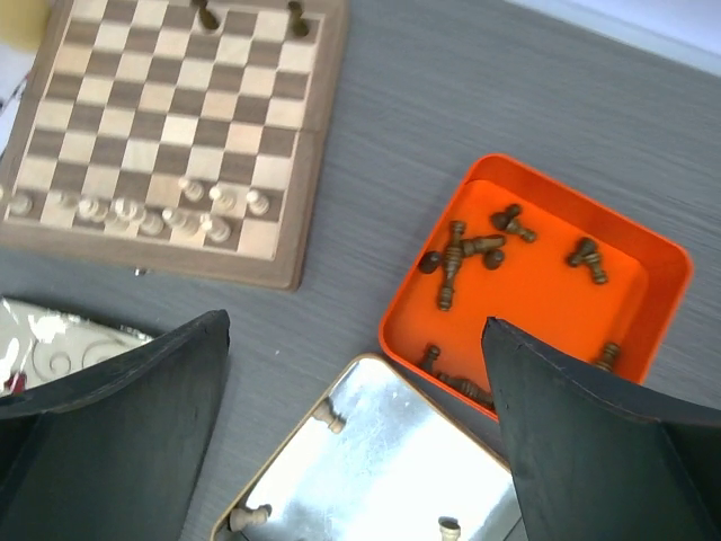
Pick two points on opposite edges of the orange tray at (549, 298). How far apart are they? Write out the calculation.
True size ≈ 19.3 cm
Opposite edges: (424, 246), (650, 366)
Size in the image = √((650 - 424)² + (366 - 246)²) = 256 px
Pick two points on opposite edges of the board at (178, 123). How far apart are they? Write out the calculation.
True size ≈ 29.0 cm
Opposite edges: (25, 96), (323, 149)
Size in the image = √((323 - 25)² + (149 - 96)²) = 303 px
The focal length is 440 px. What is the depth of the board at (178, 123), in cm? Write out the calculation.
Depth = focal length × true size / size in the image = 440 × 29.0 / 303 = 42.1 cm
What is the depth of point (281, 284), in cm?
37.1
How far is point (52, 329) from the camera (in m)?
0.380
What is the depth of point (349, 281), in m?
0.394
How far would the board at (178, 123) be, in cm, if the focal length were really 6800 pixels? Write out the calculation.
Depth = focal length × true size / size in the image = 6800 × 29.0 / 303 = 650.8 cm
